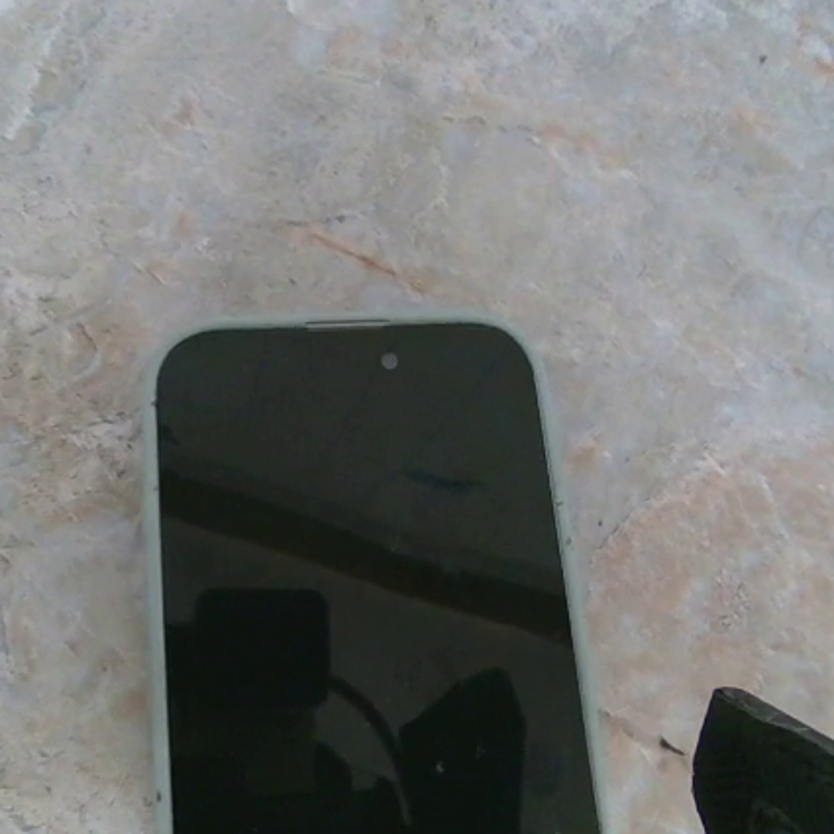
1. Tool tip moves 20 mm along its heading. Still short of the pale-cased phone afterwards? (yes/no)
yes
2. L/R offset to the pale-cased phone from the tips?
6 mm to the right
